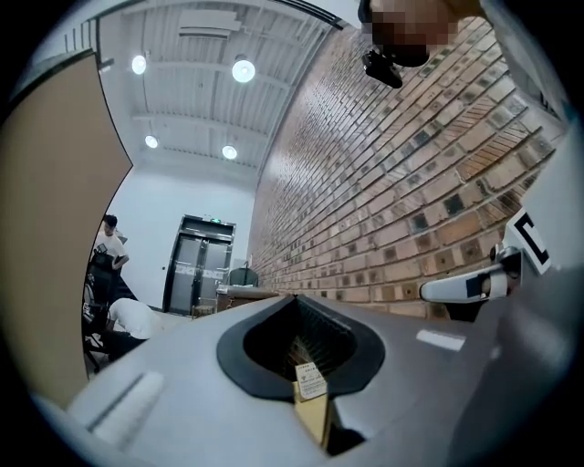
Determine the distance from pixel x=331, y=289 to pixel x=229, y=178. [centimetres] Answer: Roughly 544.6 cm.
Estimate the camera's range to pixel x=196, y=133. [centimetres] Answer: 351.6 cm, roughly.
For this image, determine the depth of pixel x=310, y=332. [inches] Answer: I'd estimate 3.5 in.
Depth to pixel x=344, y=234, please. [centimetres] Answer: 59.6 cm from the camera.
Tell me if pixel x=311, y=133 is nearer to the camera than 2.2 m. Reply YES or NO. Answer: YES
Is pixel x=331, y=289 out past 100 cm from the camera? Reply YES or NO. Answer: NO
